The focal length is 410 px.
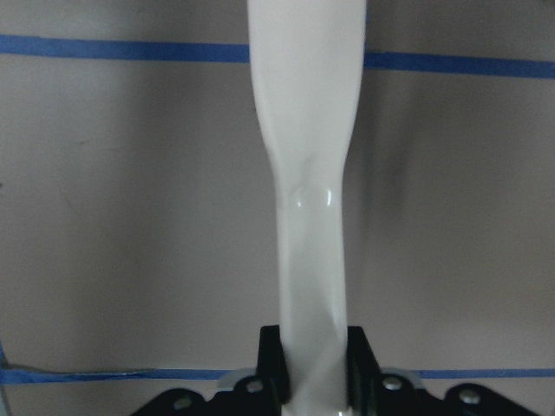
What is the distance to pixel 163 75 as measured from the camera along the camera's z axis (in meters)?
0.230

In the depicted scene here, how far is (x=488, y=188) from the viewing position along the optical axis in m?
0.265

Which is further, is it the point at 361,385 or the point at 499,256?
the point at 499,256

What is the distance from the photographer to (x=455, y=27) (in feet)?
0.741

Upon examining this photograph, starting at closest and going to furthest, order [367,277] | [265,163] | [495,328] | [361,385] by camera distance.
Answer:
[361,385] → [265,163] → [367,277] → [495,328]

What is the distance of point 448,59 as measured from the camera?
0.754 feet

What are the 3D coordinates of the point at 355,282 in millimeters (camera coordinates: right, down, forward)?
(50, 53, 284)

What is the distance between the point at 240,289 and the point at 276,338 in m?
0.149

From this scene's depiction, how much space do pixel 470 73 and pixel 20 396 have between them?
38.2cm

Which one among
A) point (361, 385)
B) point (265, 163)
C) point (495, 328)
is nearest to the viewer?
point (361, 385)

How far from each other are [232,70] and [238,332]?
0.601ft

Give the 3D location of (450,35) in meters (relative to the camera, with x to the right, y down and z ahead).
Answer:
(0.093, -0.097, 0.227)

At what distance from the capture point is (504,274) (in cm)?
29.1

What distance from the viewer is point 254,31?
139 millimetres

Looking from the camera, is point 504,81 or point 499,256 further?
point 499,256

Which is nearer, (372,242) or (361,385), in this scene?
(361,385)

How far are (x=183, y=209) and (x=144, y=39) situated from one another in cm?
10.4

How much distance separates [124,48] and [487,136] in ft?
0.720

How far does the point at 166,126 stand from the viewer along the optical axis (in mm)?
243

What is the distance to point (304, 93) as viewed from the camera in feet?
0.454

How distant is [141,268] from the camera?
27.9cm

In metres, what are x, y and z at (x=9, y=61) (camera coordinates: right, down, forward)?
(-0.150, -0.080, 0.219)

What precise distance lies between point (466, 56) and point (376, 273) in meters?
0.147
